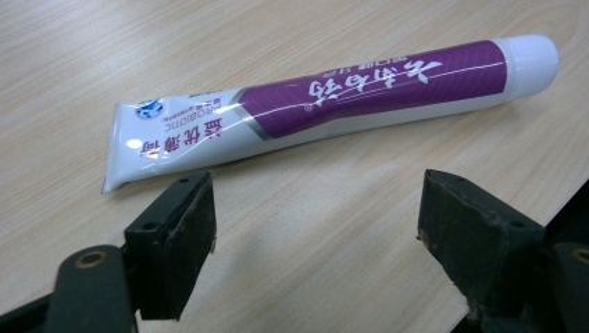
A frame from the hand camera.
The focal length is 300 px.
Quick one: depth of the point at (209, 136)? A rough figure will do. 13cm
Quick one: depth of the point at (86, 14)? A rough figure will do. 20cm
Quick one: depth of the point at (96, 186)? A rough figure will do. 14cm
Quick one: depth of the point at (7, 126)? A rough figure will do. 16cm
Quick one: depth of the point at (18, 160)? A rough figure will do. 15cm
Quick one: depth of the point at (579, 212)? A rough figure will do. 12cm
